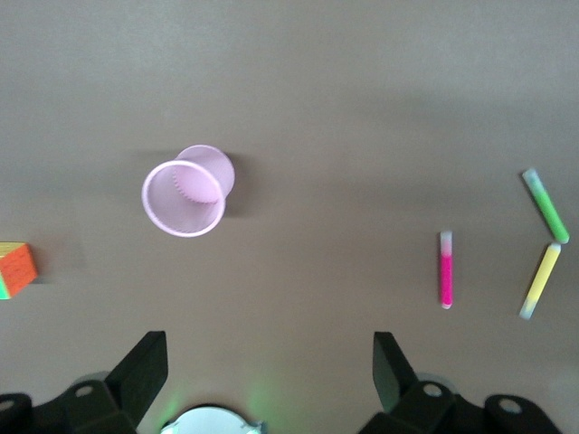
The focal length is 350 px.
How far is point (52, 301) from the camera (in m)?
0.561
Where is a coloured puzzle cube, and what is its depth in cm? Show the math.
Pixel: (17, 269)
Endpoints: (18, 242), (18, 292)
Span in the image = 292 - 242 = 50 px
Actual span ≈ 7.2 cm
Depth = focal length · actual span / span in the image = 350 · 7.2 / 50 = 50.4 cm
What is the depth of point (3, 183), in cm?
48.0
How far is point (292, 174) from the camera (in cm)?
47.4
